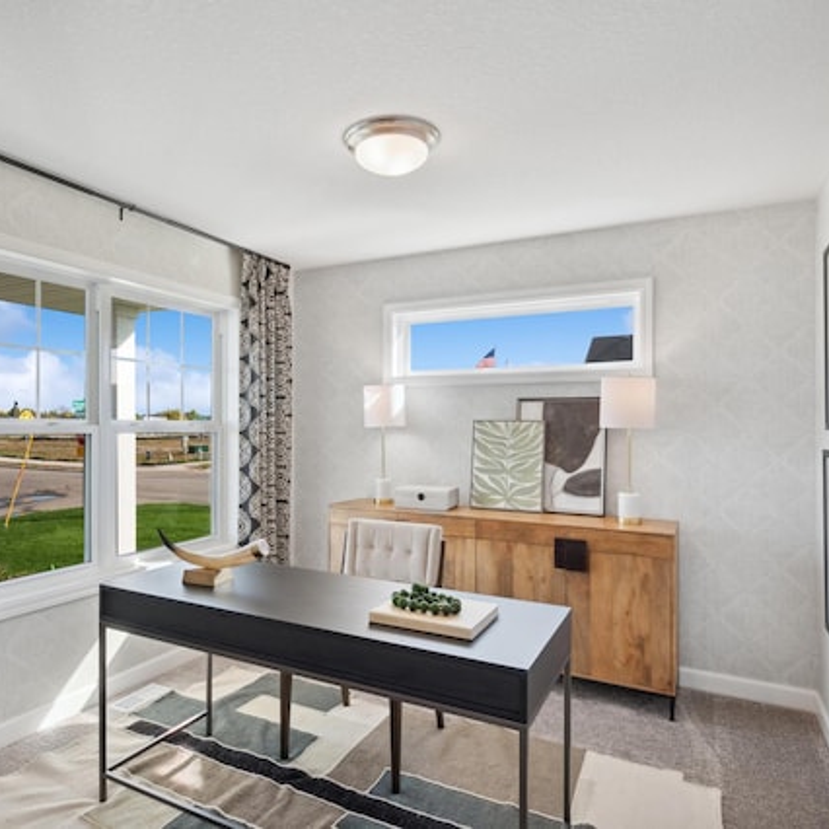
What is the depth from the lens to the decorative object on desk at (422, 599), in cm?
193.9
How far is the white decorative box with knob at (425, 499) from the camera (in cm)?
375.2
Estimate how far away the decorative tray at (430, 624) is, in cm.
185.4
